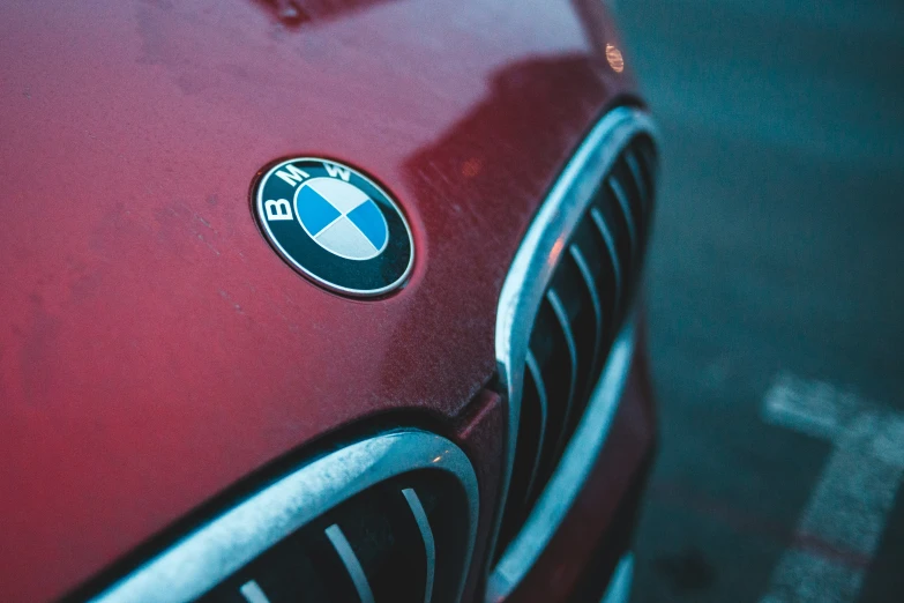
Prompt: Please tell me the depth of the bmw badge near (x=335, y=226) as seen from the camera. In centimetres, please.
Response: 54.2 cm

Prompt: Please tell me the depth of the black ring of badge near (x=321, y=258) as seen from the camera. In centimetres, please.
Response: 52.9 cm

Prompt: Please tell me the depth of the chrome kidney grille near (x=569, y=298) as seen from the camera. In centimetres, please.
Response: 63.5 cm

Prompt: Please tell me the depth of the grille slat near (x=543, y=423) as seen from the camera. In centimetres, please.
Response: 61.6 cm

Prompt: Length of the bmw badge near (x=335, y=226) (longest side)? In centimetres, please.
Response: 7.9 cm

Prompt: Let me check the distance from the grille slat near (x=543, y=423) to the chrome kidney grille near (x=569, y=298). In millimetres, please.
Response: 69 mm

